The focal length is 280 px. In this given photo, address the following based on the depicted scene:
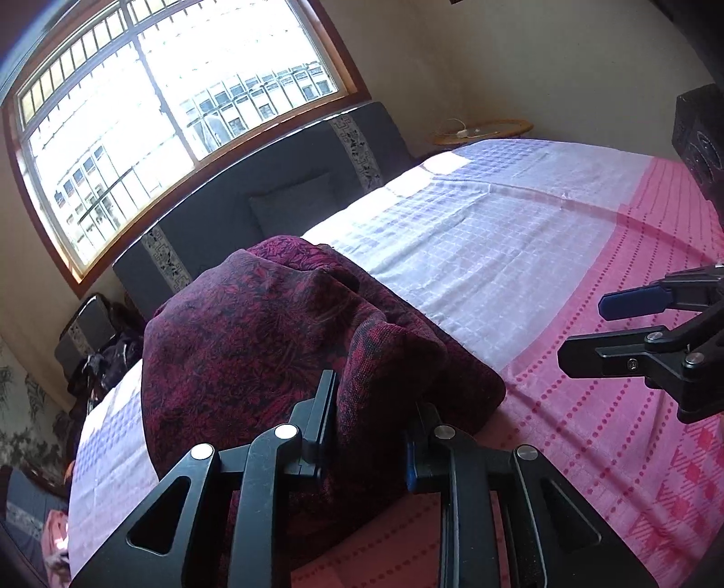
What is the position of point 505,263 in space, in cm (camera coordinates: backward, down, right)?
(-23.3, -3.9, 13.3)

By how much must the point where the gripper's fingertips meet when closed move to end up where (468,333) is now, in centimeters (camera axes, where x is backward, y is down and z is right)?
(-6.4, -1.5, 7.8)

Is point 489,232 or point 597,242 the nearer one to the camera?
point 597,242

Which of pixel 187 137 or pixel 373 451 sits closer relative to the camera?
pixel 373 451

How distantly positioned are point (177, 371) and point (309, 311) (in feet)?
0.35

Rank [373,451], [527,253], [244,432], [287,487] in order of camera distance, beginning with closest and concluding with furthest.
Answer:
[287,487], [373,451], [244,432], [527,253]

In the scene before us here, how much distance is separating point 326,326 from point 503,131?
1.31m

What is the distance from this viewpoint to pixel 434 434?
74 millimetres

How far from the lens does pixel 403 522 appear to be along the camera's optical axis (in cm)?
11.4

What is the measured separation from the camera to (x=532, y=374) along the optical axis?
148 millimetres

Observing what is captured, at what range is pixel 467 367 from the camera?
0.13 meters

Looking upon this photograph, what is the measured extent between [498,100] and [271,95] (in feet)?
4.48

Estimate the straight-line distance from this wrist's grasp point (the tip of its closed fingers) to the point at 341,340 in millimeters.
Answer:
21

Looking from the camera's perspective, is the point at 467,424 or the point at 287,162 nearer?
the point at 467,424

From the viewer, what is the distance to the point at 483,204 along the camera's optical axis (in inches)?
13.02

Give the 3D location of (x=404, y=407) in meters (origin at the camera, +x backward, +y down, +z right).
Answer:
(-0.083, 0.032, 0.013)

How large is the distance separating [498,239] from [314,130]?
1134 millimetres

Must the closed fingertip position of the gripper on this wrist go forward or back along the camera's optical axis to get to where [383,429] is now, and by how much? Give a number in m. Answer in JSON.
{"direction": "back", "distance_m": 0.050}

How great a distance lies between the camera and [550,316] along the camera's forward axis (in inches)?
6.76

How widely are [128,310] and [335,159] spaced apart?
1.28 meters

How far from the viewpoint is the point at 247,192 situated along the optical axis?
1041 mm

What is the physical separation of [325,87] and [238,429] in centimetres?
181.2

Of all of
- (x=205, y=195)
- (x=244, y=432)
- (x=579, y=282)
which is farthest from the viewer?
(x=205, y=195)

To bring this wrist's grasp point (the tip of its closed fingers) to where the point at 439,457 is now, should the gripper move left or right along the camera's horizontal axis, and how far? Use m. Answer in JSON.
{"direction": "right", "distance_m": 0.022}

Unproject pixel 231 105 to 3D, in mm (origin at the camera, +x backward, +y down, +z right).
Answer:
(-1128, -1126, -737)

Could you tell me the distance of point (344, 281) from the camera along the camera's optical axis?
0.17 metres

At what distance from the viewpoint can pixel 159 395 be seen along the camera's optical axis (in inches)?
5.82
